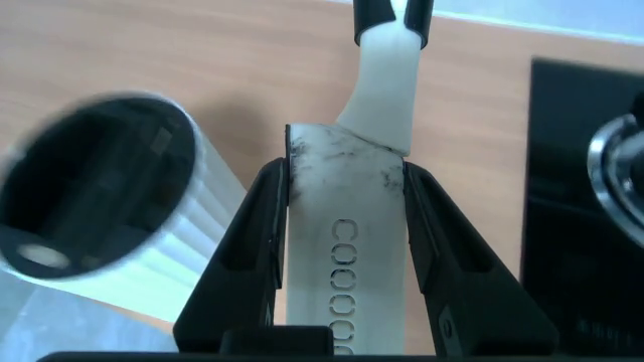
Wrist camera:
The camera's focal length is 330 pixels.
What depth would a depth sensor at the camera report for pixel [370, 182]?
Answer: 12.2 cm
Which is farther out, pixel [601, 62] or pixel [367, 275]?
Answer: pixel [601, 62]
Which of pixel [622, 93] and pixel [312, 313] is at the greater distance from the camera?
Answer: pixel [622, 93]
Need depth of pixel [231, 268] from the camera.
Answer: 8.3 cm
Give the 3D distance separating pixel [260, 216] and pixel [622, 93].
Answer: 61.3 cm
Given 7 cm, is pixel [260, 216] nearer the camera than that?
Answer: no
